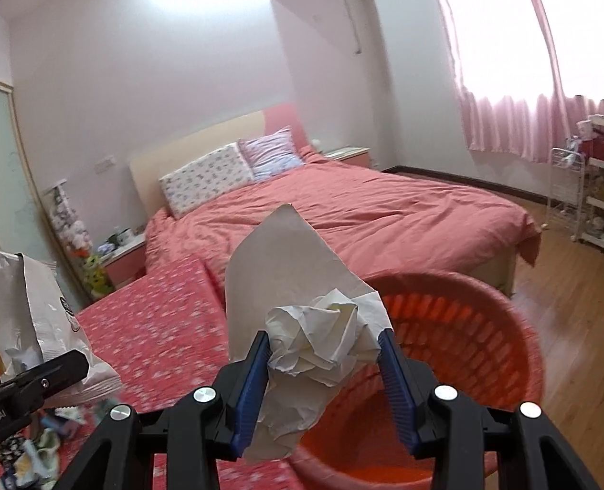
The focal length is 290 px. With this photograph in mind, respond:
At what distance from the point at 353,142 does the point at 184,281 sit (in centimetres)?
265.8

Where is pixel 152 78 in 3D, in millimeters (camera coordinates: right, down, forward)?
(-1211, -1333, 1845)

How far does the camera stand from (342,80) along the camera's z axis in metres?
2.55

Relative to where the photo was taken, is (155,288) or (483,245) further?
(483,245)

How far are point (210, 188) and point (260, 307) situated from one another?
2081 millimetres

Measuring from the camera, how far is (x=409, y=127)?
2.71 metres

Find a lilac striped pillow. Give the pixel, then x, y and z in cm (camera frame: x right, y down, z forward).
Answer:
(272,152), at (-23.8, -73.2, 225.7)

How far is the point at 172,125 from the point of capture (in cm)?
204.5

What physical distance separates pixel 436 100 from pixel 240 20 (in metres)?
1.90

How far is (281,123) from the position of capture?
2359 millimetres

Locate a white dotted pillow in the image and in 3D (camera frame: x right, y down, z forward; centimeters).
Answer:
(207,183), at (-68.8, -45.1, 204.7)

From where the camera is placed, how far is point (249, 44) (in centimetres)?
208.2

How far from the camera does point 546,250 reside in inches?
49.51

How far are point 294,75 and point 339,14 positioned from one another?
3.000 ft

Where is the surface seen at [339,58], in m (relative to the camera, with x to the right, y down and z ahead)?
(0.325, -1.843, 2.458)

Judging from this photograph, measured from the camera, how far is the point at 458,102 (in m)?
2.00

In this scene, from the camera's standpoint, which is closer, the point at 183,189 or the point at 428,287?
the point at 428,287

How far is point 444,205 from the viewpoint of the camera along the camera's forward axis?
1004 mm

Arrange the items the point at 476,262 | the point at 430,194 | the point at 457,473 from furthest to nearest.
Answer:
the point at 430,194
the point at 476,262
the point at 457,473
